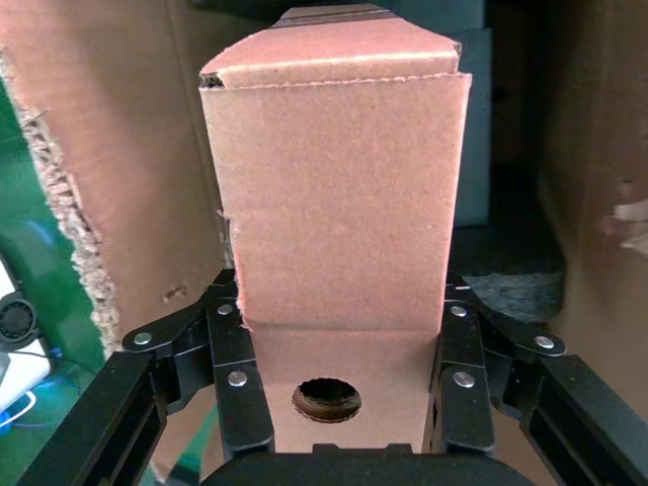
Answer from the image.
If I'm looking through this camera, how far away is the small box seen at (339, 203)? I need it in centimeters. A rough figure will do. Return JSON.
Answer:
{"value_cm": 10}
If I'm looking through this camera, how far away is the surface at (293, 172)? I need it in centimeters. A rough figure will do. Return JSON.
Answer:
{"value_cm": 10}
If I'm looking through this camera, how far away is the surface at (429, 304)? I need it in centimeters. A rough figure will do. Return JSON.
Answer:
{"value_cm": 11}
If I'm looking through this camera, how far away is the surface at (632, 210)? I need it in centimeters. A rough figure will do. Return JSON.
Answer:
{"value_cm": 23}
